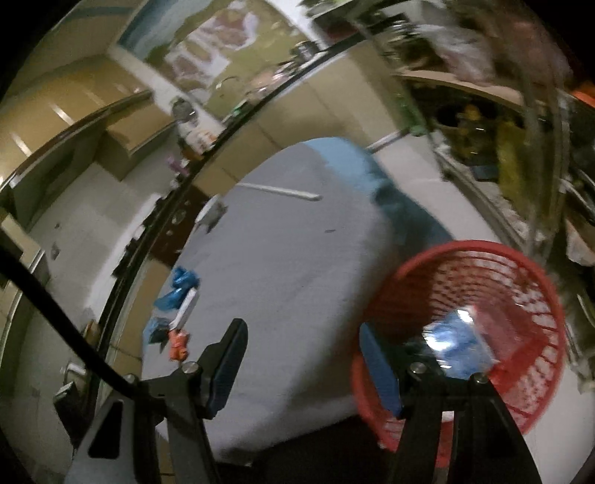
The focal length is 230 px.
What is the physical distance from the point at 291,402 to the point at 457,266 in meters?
0.25

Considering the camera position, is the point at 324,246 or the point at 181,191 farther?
the point at 181,191

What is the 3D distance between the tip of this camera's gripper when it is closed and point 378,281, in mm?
140

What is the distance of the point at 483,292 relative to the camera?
0.750 ft

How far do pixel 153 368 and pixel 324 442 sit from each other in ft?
1.75

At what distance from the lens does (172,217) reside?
100.8cm

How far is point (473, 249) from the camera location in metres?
0.21

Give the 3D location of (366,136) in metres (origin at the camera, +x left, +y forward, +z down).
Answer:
(-0.442, 1.338, -0.856)

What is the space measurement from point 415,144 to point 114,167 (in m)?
2.16

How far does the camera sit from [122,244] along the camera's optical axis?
120.8cm

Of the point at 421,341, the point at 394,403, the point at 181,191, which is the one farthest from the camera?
the point at 181,191

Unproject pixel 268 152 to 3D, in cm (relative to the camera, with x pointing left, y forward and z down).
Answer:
(22.6, 145.0, -75.9)

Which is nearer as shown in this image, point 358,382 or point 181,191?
point 358,382

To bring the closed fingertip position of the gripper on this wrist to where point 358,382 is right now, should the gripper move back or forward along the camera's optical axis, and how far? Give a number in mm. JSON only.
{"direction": "forward", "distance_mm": 85}

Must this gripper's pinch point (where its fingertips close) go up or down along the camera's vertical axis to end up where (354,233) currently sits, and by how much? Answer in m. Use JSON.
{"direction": "up", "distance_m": 0.070}

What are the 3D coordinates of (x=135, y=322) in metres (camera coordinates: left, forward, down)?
(0.625, 0.676, 0.228)

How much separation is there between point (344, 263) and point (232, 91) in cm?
209.7

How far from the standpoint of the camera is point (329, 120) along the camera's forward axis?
1266 millimetres

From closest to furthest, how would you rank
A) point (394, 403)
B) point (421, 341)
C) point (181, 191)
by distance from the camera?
point (394, 403), point (421, 341), point (181, 191)

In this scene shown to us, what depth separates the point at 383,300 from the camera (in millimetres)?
254

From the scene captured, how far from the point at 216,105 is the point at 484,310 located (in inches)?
90.36

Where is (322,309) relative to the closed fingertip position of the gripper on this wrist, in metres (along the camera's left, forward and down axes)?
(-0.021, 0.105, 0.013)

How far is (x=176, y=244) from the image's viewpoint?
0.97 meters

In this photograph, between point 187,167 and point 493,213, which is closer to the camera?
point 493,213

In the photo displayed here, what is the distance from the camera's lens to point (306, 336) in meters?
0.23

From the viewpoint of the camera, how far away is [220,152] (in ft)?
4.73

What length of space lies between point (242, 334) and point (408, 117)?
1.61 metres
